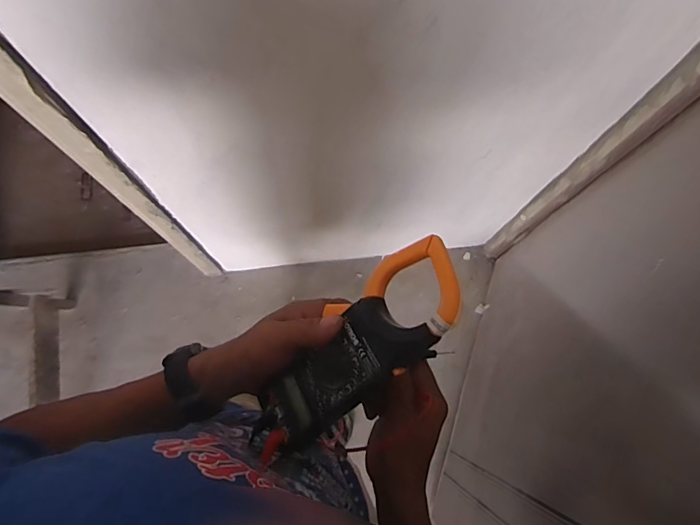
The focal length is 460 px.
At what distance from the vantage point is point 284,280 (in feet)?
5.356

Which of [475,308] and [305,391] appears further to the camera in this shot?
[475,308]

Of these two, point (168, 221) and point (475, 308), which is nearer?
point (168, 221)

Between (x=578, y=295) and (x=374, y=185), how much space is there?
50.4 cm

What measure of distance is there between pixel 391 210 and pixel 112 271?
1.054 meters

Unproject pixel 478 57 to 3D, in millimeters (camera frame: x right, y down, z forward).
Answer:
(188, -302, 670)

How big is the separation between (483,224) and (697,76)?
0.748m

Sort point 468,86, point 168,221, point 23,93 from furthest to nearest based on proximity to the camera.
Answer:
1. point 168,221
2. point 468,86
3. point 23,93

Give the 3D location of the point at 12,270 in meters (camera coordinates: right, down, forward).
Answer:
(-1.204, 0.029, 1.626)

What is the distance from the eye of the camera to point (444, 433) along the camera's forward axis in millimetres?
1447

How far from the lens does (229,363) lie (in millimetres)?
416

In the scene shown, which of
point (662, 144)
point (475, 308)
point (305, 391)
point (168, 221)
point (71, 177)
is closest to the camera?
point (305, 391)

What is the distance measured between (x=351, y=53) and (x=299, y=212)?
0.603 m

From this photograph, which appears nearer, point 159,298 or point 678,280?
point 678,280

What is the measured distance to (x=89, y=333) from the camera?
5.332 feet

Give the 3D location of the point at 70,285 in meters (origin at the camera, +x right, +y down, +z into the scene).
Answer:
(-1.004, 0.083, 1.635)

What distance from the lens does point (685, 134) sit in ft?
2.581

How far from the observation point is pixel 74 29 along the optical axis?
1.813 feet

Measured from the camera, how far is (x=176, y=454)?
1.028 feet

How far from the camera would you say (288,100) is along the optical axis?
28.89 inches

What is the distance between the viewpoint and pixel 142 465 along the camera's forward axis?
295mm

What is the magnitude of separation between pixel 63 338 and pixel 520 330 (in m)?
1.504

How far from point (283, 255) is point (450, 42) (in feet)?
3.496
